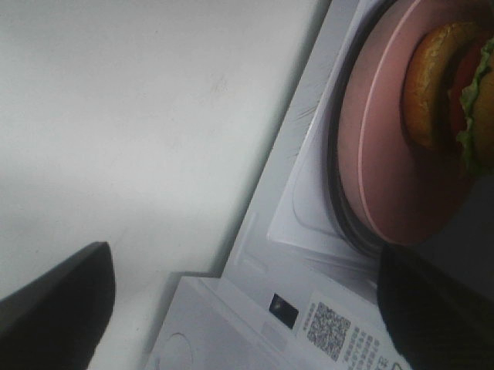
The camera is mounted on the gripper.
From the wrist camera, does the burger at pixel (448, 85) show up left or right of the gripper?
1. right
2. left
1
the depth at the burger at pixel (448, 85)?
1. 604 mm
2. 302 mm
2
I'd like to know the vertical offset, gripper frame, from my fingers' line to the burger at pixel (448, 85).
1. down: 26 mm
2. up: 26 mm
2
